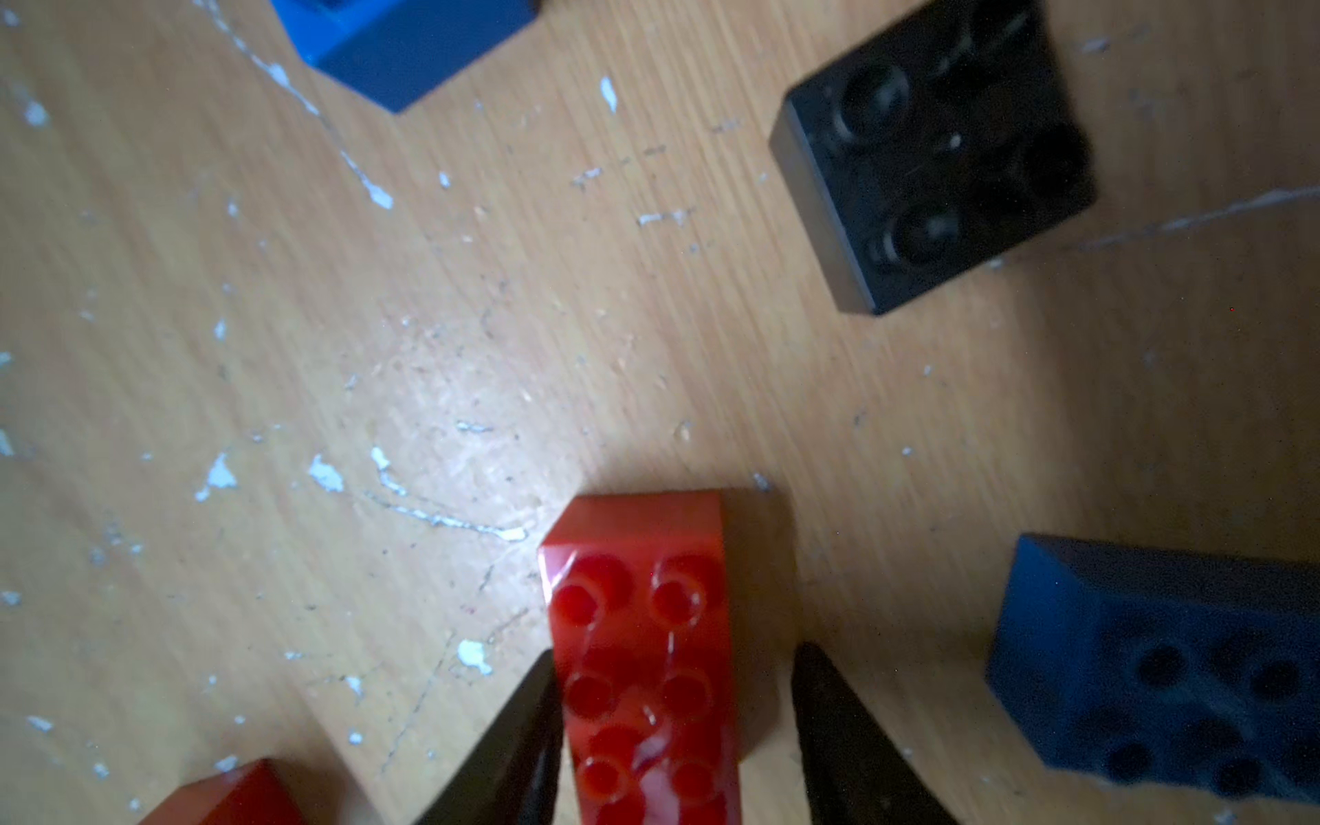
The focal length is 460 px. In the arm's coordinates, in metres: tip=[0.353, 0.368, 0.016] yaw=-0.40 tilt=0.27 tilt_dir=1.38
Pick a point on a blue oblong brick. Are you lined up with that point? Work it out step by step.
Blue oblong brick: pixel (1156, 665)
Spot straight below the gripper: (671, 672)
Offset right in the image ~ 0.079 m
Offset up in the image ~ 0.017 m
Image right, in the arm's axes = (cos(yaw), sin(yaw)) = (cos(-0.40), sin(-0.40)) = (0.921, -0.389)
Image up, in the arm's axes = (-sin(yaw), cos(yaw)) = (0.389, 0.921)
Move = offset right * image right + offset up * image up = 0.079 * (0.921, -0.389) + 0.017 * (0.389, 0.921) = (0.079, -0.015) m
New position = tip + move = (0.353, 0.368) + (0.079, -0.015) = (0.432, 0.353) m
Distance to move = sqrt(0.079**2 + (-0.015)**2) = 0.080 m
Lined up (within 0.02 m)? 0.080 >= 0.02, so no
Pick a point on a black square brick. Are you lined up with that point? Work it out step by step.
Black square brick: pixel (929, 156)
Spot straight below the gripper: (671, 672)
Offset right in the image ~ 0.034 m
Offset up in the image ~ 0.087 m
Image right, in the arm's axes = (cos(yaw), sin(yaw)) = (cos(-0.40), sin(-0.40)) = (0.921, -0.389)
Image up, in the arm's axes = (-sin(yaw), cos(yaw)) = (0.389, 0.921)
Move = offset right * image right + offset up * image up = 0.034 * (0.921, -0.389) + 0.087 * (0.389, 0.921) = (0.065, 0.067) m
New position = tip + move = (0.353, 0.368) + (0.065, 0.067) = (0.418, 0.435) m
Distance to move = sqrt(0.065**2 + 0.067**2) = 0.093 m
Lined up (within 0.02 m)? 0.093 >= 0.02, so no
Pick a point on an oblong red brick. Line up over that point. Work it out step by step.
Oblong red brick: pixel (644, 613)
Spot straight below the gripper: (671, 672)
Offset right in the image ~ -0.003 m
Offset up in the image ~ 0.023 m
Image right, in the arm's axes = (cos(yaw), sin(yaw)) = (cos(-0.40), sin(-0.40)) = (0.921, -0.389)
Image up, in the arm's axes = (-sin(yaw), cos(yaw)) = (0.389, 0.921)
Move = offset right * image right + offset up * image up = -0.003 * (0.921, -0.389) + 0.023 * (0.389, 0.921) = (0.006, 0.022) m
New position = tip + move = (0.353, 0.368) + (0.006, 0.022) = (0.359, 0.390) m
Distance to move = sqrt(0.006**2 + 0.022**2) = 0.023 m
Lined up already (within 0.02 m)? 0.023 >= 0.02, so no
